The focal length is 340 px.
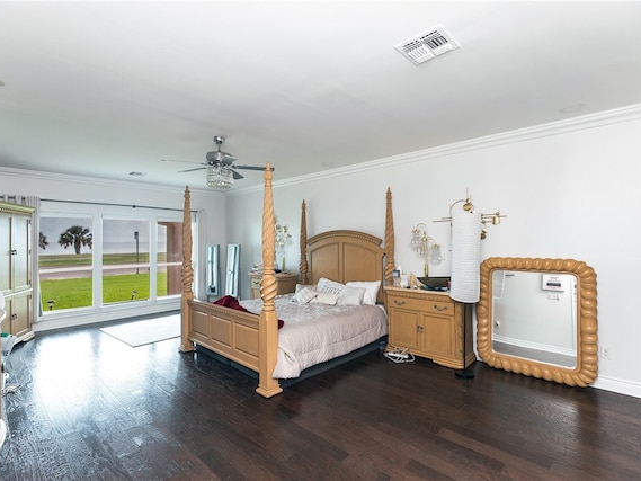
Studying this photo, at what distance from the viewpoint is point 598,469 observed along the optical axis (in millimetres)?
2327

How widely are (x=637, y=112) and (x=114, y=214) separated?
8069 millimetres

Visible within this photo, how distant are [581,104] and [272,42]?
3026 millimetres

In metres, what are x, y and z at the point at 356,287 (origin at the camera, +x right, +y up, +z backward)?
(0.54, -0.72, -5.16)

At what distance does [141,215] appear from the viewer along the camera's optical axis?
716cm

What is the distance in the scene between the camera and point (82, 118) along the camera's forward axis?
336cm

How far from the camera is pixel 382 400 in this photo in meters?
3.32

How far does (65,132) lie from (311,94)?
295 centimetres

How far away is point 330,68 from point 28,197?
19.7ft

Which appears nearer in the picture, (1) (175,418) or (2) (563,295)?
(1) (175,418)

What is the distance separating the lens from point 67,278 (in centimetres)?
633

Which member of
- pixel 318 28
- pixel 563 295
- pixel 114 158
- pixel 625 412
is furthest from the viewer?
pixel 114 158

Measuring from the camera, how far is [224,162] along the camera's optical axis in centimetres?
377

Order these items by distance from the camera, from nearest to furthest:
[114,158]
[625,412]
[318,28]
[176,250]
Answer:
[318,28]
[625,412]
[114,158]
[176,250]

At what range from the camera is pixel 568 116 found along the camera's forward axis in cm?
361

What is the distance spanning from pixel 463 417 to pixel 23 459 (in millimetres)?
3434

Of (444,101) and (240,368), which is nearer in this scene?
(444,101)

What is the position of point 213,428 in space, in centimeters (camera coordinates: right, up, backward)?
(-89, -157, -280)

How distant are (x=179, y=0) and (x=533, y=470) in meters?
3.57

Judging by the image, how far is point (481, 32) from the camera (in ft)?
6.95

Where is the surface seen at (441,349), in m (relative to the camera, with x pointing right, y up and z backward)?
(1.49, -1.36, -4.25)

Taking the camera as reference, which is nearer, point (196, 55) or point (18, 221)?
point (196, 55)

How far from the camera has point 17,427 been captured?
2.76 metres
